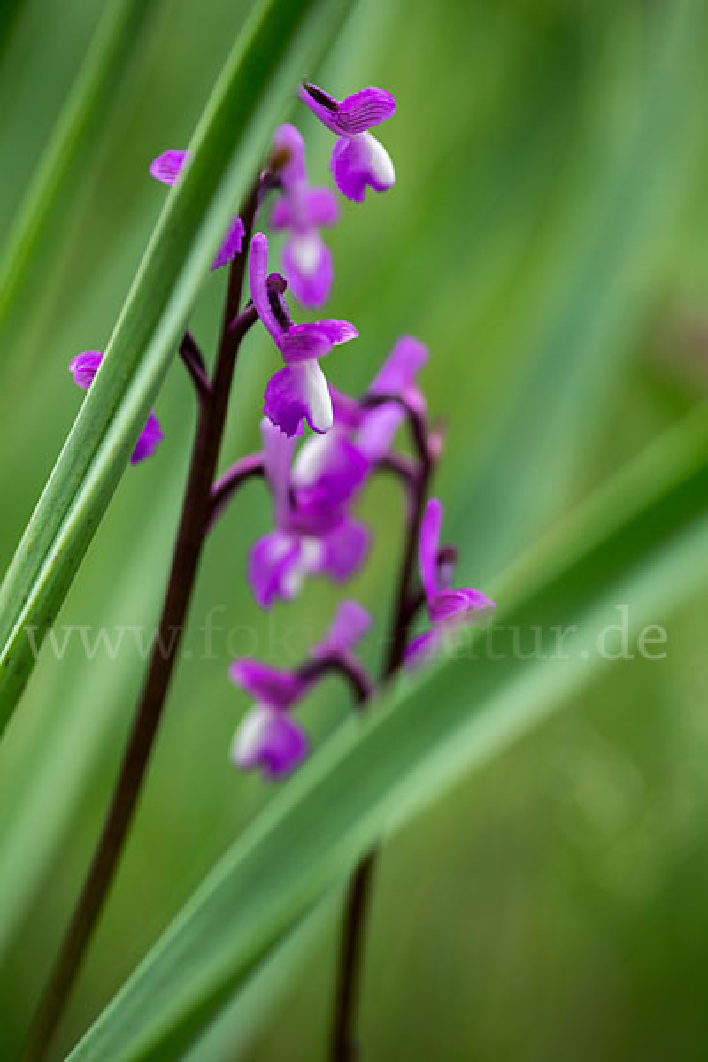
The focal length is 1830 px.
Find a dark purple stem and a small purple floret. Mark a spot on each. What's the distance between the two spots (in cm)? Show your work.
Dark purple stem: at (158, 654), depth ≈ 17.3 cm
Small purple floret: at (294, 349), depth ≈ 16.6 cm
Offset across the image ≈ 3.1 cm
Depth offset = 17.3 − 16.6 = 0.7 cm
Straight-line distance = √(offset across the image² + depth offset²) = √(3.1² + 0.7²) = 3.2 cm
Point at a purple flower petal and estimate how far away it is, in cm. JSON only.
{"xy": [278, 468], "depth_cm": 18.3}
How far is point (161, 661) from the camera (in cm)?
17.3
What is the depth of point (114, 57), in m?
0.184
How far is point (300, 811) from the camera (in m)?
0.173
